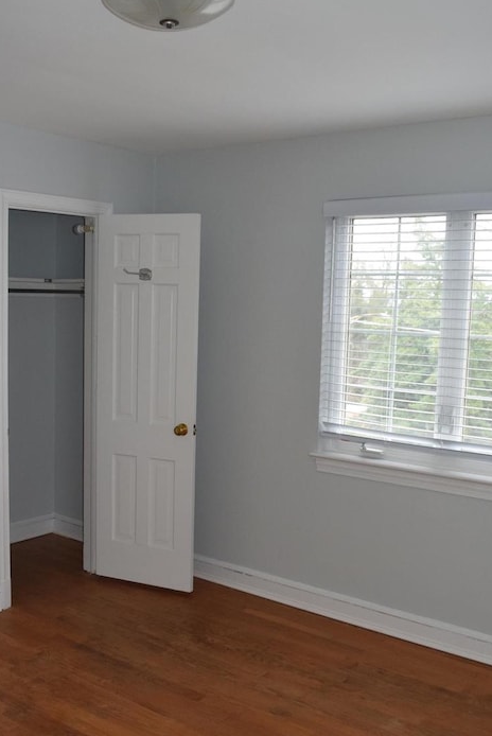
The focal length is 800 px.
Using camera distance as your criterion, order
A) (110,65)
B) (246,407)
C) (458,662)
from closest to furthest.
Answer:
(110,65) < (458,662) < (246,407)

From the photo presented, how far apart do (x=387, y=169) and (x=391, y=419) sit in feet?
4.15

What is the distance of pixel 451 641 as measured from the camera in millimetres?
3932

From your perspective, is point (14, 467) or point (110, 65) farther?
point (14, 467)

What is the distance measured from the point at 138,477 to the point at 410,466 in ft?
5.31

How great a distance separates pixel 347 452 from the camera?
170 inches

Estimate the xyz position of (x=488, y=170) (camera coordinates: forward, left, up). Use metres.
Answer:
(3.76, -1.12, 0.92)

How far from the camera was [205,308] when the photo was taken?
4848mm

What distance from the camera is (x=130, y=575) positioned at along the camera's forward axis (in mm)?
4748

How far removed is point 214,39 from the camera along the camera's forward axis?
8.93ft

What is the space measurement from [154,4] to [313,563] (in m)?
3.08

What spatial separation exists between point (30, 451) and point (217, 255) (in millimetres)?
1965

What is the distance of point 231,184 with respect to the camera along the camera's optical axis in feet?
15.4

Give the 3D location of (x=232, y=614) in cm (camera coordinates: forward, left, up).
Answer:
(433, 7, -134)

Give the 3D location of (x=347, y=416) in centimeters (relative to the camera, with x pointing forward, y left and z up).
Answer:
(432, -54, -26)

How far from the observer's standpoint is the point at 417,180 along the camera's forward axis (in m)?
3.98

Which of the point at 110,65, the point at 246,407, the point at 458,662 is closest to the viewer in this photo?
the point at 110,65

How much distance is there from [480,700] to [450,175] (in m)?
2.40

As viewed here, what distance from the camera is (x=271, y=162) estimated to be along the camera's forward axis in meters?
4.51

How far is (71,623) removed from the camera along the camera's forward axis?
4144 millimetres

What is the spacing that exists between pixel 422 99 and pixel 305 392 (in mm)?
1657

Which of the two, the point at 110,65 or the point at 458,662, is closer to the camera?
the point at 110,65

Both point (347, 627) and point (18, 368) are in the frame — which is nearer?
point (347, 627)
